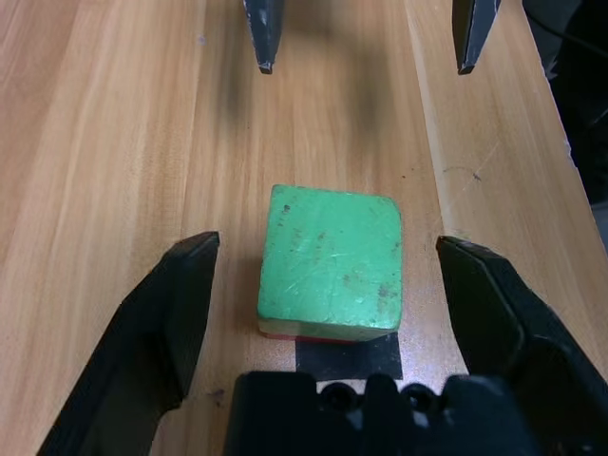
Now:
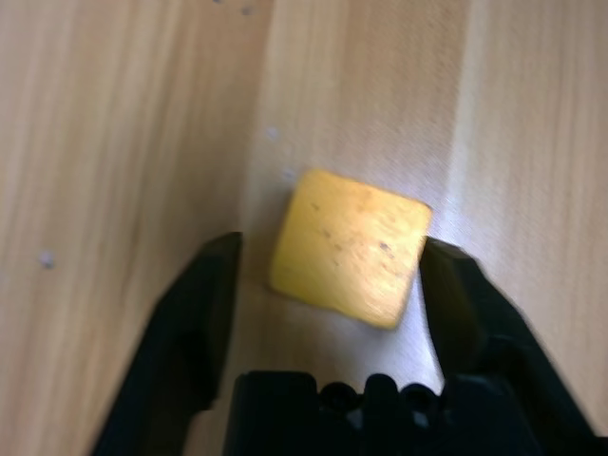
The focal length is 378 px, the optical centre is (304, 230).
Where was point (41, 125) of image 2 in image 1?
out of view
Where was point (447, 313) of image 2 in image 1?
on the gripper
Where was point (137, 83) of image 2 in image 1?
out of view
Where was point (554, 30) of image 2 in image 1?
out of view
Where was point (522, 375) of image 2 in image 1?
on the gripper
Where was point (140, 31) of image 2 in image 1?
out of view
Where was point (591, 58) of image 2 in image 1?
out of view
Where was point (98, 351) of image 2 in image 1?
out of view
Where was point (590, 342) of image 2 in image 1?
out of view
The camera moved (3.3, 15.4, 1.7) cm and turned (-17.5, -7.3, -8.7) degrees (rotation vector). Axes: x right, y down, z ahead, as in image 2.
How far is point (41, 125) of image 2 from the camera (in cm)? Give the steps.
Match in image 1: out of view, so can't triangulate
Estimated depth ≈ 13.6 cm
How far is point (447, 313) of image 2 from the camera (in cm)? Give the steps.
Match in image 1: it moves with the camera, so can't triangulate
Estimated depth ≈ 8.9 cm
